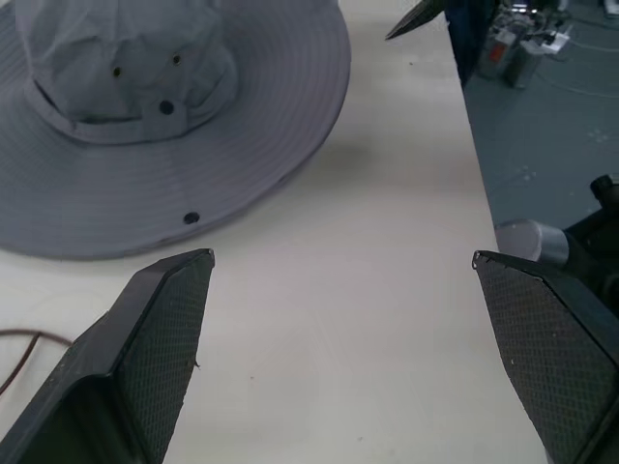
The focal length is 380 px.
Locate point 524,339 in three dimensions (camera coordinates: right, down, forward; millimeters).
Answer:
(45, 22, 80)

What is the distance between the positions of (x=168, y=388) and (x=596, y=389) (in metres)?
0.07

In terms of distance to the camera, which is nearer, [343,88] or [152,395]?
[152,395]

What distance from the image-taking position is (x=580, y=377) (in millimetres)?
63

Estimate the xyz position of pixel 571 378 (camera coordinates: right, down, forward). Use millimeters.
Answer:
(45, 25, 66)

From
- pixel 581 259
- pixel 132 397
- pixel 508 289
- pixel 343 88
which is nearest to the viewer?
pixel 132 397

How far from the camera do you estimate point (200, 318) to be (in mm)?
90

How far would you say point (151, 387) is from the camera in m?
0.07

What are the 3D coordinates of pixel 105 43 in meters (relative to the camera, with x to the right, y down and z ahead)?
(-0.124, -0.117, 0.228)

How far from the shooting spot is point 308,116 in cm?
27.2

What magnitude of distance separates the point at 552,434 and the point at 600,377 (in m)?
0.02

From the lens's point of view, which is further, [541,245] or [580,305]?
[541,245]

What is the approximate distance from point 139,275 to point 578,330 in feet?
0.26

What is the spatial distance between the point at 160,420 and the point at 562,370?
7.3 cm

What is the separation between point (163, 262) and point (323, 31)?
0.28 metres

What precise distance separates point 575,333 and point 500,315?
0.03 metres

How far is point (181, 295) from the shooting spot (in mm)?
78

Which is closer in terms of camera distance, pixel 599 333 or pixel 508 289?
pixel 599 333

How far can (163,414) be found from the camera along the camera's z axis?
0.07m

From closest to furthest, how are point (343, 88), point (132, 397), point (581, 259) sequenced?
point (132, 397)
point (343, 88)
point (581, 259)

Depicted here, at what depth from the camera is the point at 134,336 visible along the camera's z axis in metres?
0.06

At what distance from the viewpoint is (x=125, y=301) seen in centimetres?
6.8

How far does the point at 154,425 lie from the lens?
0.214 ft
